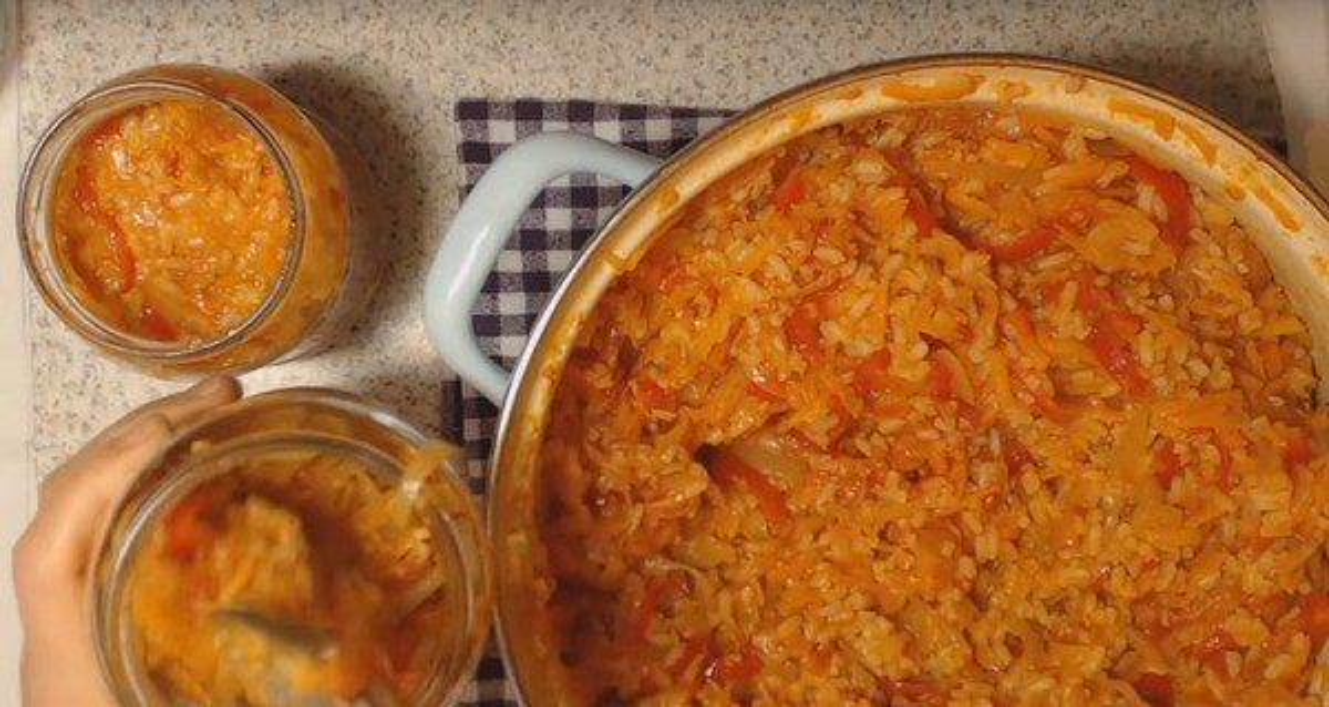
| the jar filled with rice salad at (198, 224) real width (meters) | 0.092 |
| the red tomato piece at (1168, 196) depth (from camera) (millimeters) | 707 |
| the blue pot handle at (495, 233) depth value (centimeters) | 66.9 |
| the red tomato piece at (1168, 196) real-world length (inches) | 1.2 |
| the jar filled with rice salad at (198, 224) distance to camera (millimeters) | 728 |
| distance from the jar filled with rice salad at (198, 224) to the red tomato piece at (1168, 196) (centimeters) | 29.2 |
